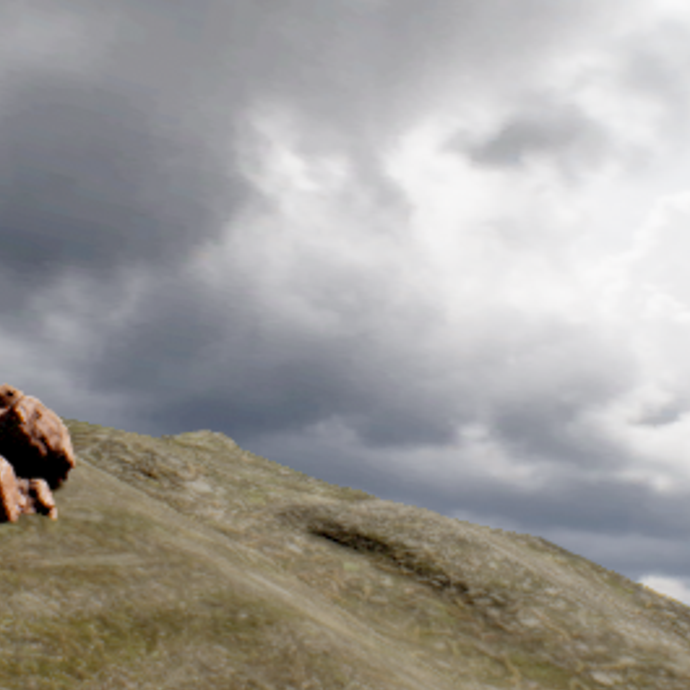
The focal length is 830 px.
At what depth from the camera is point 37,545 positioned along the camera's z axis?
12309 mm

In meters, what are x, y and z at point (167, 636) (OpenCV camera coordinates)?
(-2.24, 3.67, 11.11)

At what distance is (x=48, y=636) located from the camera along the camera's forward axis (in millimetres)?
10108

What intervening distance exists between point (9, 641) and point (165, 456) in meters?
33.6

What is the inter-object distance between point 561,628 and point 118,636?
74.6 feet

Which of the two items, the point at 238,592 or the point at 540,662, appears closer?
the point at 238,592

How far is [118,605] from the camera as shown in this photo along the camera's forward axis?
37.4ft

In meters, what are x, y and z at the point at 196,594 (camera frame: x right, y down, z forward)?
(-2.11, 3.54, 12.44)

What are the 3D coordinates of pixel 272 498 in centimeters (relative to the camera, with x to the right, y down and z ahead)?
(-358, 752, 4275)

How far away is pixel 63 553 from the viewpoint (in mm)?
12348

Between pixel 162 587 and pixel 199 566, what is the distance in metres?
1.21

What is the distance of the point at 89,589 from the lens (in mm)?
11515

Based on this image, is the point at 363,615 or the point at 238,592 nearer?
the point at 238,592

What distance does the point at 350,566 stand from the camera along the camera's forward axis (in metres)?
32.8

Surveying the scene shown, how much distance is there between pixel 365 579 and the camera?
105 feet

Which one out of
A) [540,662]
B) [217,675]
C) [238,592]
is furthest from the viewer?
[540,662]

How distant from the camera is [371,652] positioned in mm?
13542

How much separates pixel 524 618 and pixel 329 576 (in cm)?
713

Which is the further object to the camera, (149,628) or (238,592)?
(238,592)

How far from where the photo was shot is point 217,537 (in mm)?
17468

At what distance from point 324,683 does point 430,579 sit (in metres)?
22.7

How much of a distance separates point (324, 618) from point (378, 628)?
13040 millimetres

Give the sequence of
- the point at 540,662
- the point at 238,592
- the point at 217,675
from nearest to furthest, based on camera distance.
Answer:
1. the point at 217,675
2. the point at 238,592
3. the point at 540,662
